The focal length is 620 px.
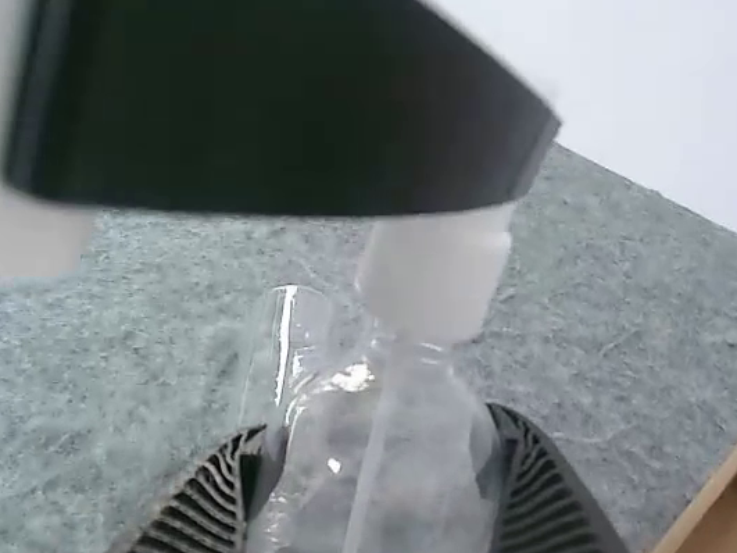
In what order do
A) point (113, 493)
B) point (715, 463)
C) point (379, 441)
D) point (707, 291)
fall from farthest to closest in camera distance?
point (707, 291) > point (715, 463) > point (113, 493) > point (379, 441)

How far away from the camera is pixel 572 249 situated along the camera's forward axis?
406 mm

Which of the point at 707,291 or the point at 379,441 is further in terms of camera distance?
the point at 707,291

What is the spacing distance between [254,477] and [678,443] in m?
0.25

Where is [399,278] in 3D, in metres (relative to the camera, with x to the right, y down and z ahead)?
(0.005, 0.000, 0.097)

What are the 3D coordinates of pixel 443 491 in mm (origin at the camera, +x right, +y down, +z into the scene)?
(13, 38, 109)

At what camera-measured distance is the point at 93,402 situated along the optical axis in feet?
0.90

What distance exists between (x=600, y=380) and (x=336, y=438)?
24.9 centimetres

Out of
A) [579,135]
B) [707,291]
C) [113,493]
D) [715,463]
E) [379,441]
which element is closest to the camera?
[379,441]

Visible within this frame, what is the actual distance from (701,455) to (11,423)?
30.5 cm

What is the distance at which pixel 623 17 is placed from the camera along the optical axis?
44.5 centimetres

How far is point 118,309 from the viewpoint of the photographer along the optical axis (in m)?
0.32

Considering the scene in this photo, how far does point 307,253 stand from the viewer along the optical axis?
0.37 metres

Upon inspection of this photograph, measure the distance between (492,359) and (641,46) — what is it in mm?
273

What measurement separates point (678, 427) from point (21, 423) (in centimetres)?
29.6

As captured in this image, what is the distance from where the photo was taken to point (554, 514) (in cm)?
9.2

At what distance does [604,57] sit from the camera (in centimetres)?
46.7

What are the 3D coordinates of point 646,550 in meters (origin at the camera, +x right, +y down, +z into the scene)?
(0.113, 0.111, 0.245)

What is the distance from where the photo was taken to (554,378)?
1.032ft

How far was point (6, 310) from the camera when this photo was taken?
12.21 inches

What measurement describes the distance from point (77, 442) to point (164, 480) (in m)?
0.04

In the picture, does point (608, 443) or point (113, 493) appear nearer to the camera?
point (113, 493)

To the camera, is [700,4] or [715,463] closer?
[715,463]
